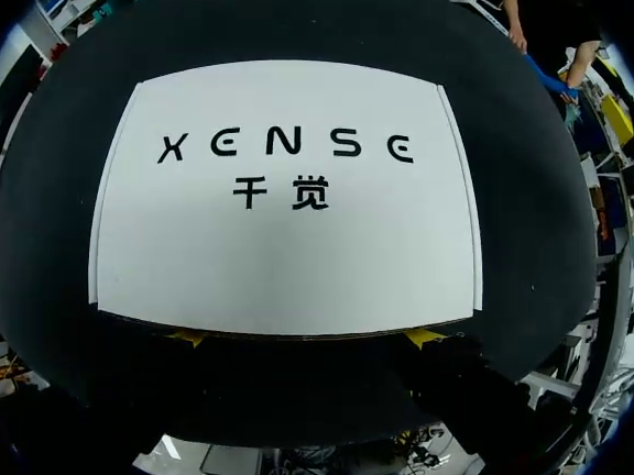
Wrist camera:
Is pixel x=468, y=152 nearer the camera than pixel x=299, y=201 is? No.
Find the depth of pixel x=401, y=257. No need to be exact. Somewhere near 8 cm.
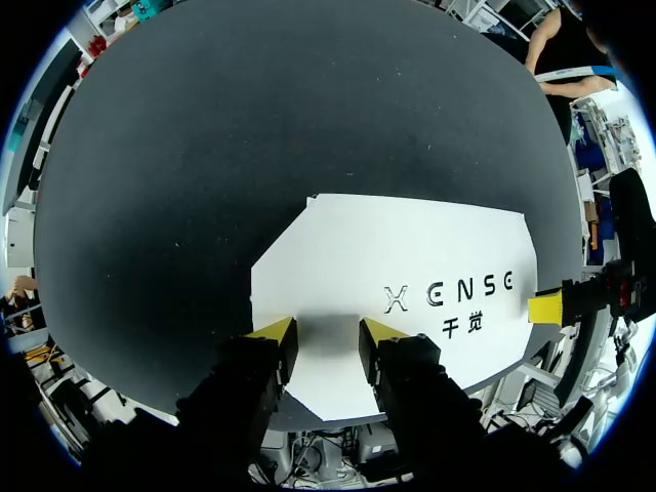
Find the depth of pixel x=240, y=279. No need to be exact. Somewhere near 15 cm.
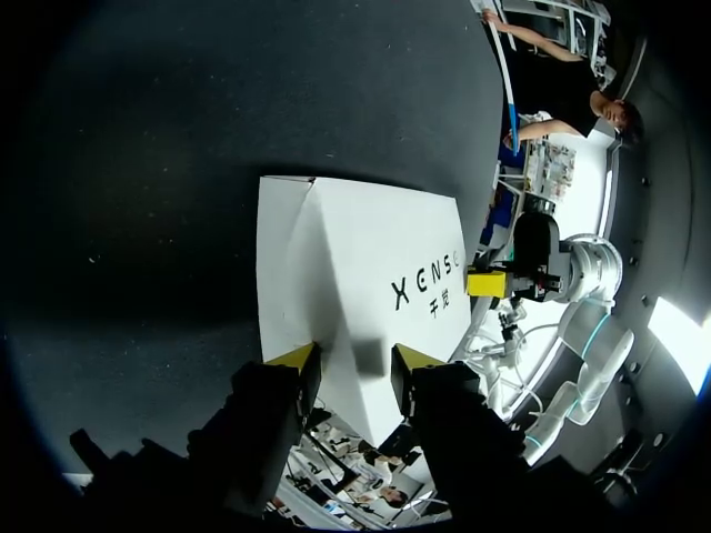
Find the depth of pixel x=304, y=348. No need to be exact. Somewhere near 10 cm.
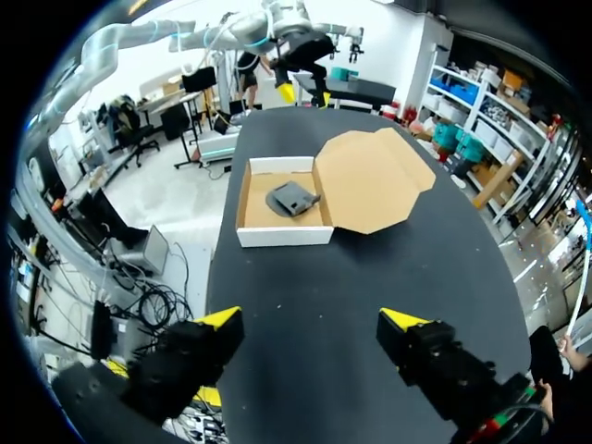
Find the depth of pixel x=266, y=257. No need to be exact. Somewhere near 29 cm.
